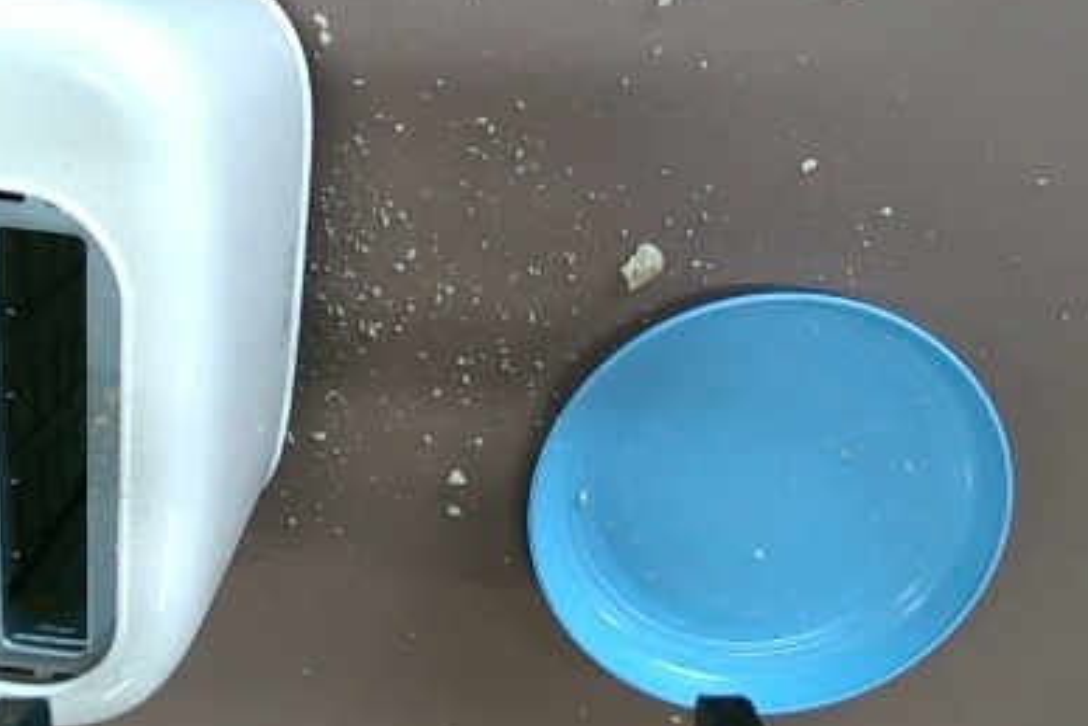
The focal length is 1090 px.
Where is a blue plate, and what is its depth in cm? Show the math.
Location: (775, 494)
Edge pixels: (528, 503), (1013, 503)
Apparent size = 1013 - 528 = 485 px
Physical size ≈ 19.9 cm
Distance from the camera = focal length · physical size / apparent size = 1090 · 19.9 / 485 = 44.7 cm
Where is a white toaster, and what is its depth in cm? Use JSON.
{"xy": [200, 186], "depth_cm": 27.8}
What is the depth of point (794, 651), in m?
0.485
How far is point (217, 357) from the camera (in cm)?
29.9
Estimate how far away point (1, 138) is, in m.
0.264
